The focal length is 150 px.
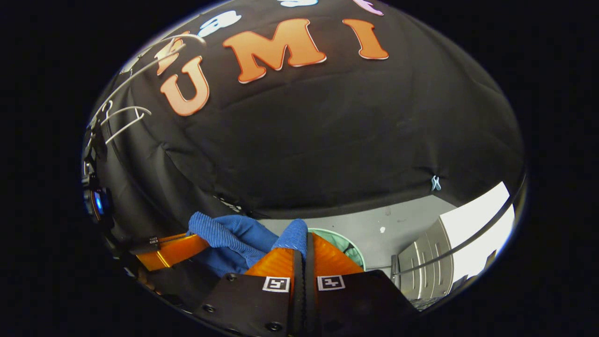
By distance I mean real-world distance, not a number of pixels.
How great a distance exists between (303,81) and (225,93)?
341mm

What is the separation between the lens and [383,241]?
832 millimetres

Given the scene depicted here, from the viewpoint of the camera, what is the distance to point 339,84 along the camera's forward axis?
519 millimetres

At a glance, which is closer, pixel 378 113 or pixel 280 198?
pixel 378 113

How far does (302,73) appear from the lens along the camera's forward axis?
486mm

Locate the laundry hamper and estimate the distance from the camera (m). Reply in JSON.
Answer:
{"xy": [350, 245], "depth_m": 0.471}

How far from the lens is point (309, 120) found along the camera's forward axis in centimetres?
64.3

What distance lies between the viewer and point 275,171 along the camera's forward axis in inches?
33.63

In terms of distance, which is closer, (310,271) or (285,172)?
(310,271)

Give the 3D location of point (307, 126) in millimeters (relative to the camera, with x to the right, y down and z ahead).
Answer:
(33, -239, 666)

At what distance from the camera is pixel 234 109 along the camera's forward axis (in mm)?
574

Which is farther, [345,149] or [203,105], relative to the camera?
[345,149]

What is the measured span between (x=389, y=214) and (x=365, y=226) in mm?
228

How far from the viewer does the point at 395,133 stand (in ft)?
2.24

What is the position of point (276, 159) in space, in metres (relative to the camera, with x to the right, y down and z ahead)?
(-0.131, -0.075, 0.798)

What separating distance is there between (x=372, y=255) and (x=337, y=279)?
102.3 cm

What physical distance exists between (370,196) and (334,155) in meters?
0.54

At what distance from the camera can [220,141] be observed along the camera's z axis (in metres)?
0.69

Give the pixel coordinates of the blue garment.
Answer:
(234,233)

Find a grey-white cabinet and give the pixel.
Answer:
[429, 269]
